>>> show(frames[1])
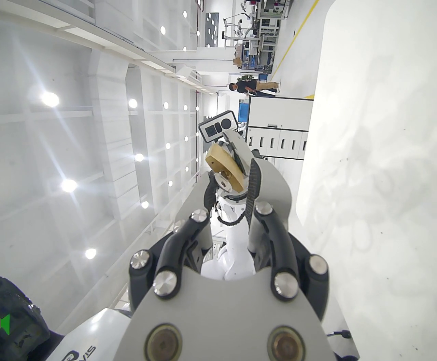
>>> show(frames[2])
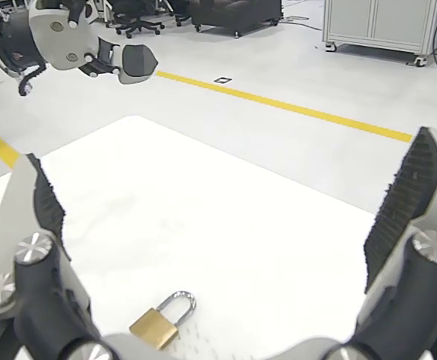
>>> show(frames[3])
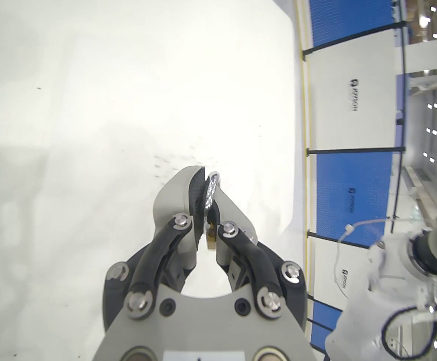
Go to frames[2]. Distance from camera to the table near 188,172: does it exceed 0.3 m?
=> yes
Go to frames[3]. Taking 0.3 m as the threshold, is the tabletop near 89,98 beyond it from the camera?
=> no
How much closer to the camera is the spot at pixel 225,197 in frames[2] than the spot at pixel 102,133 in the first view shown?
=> 2.60 m
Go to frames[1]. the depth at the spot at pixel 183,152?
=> 6.46 m
